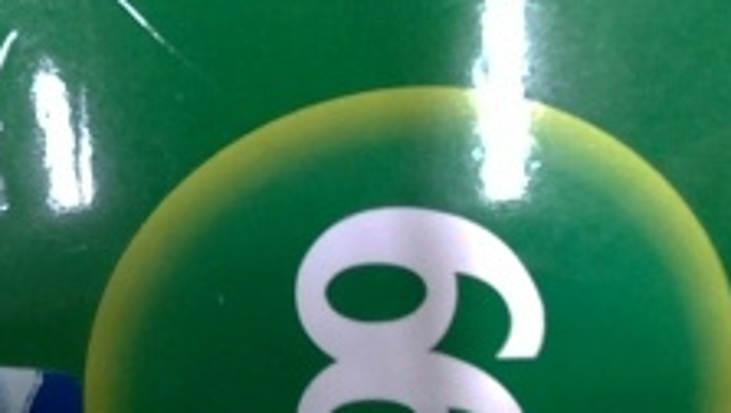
**From the camera, how far is point (260, 319)?
[A] 2.9 cm [B] 4.1 cm [C] 5.8 cm [D] 8.4 cm**
C

**Distance from camera to the green box at (414, 237): does it exceed 10 cm?
[A] No [B] Yes**
A

**Can you estimate how far point (178, 349) is from point (411, 227)?
[A] 2.2 cm [B] 1.1 cm**
A

**From where this photo was taken, how far away is point (473, 14)?
[A] 3.0 cm [B] 5.3 cm [C] 1.7 cm**
B

